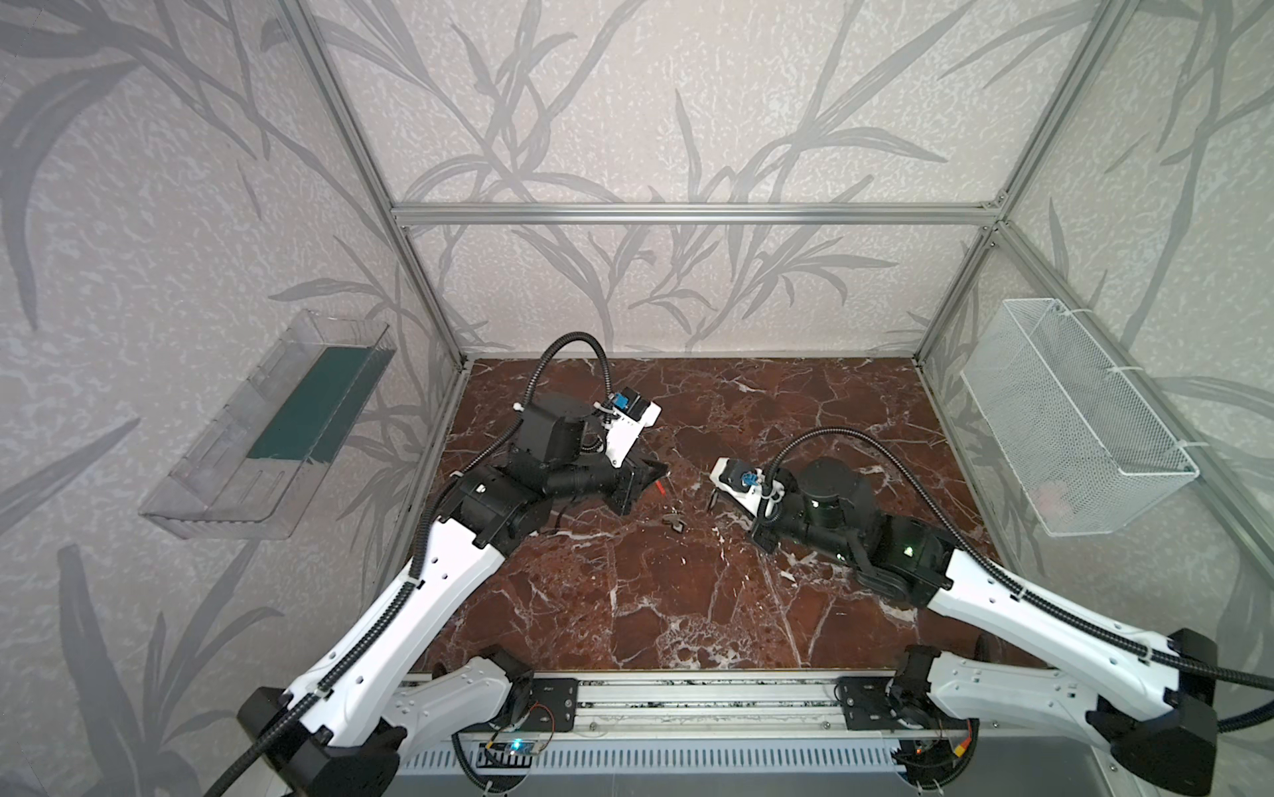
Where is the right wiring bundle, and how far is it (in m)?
(926, 764), 0.736 m
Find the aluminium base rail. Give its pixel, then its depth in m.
(785, 705), 0.760 m
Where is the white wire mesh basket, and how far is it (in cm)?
(1084, 465), 78.2 cm
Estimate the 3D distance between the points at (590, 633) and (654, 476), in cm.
34.3
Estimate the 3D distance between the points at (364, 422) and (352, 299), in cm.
22.9
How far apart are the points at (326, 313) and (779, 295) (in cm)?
91.1
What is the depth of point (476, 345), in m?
1.259
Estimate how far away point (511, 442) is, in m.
0.522
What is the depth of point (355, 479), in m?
0.893
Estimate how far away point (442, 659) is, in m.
0.799
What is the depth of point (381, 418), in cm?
97.2
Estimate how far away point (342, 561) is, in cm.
85.1
